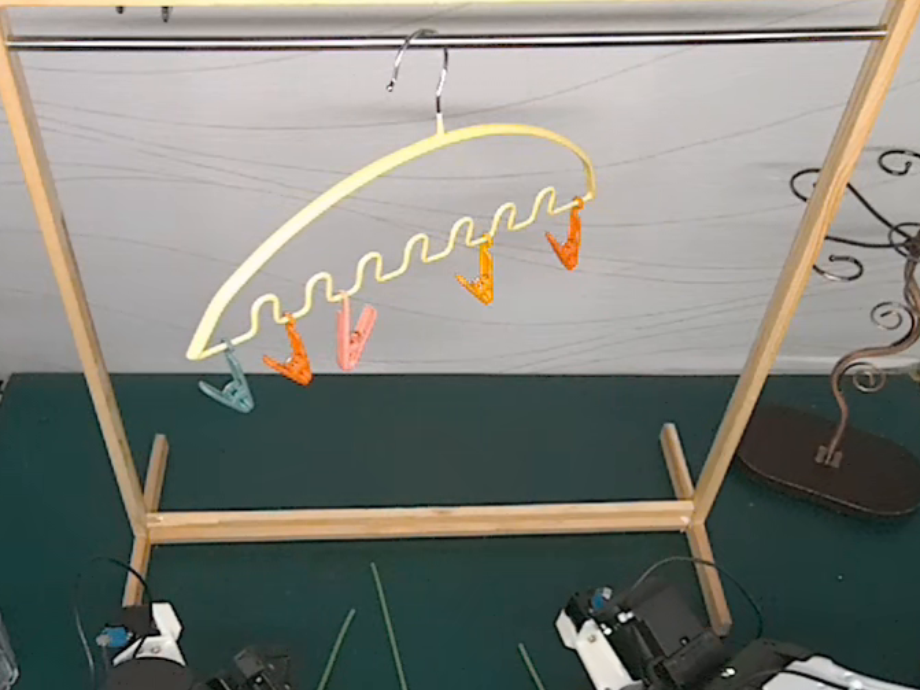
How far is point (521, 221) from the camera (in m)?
0.866
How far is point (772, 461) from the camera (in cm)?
114.1
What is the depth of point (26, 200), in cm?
73.5
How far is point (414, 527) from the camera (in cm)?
106.6
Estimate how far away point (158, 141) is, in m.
1.034
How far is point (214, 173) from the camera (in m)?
1.063
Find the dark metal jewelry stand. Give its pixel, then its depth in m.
(800, 451), 1.145 m
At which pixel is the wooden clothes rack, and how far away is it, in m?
(154, 520), 1.061 m
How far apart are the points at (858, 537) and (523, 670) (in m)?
0.412
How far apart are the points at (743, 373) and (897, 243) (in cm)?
17.9
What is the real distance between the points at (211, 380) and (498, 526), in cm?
42.2
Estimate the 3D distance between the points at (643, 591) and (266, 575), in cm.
46.3
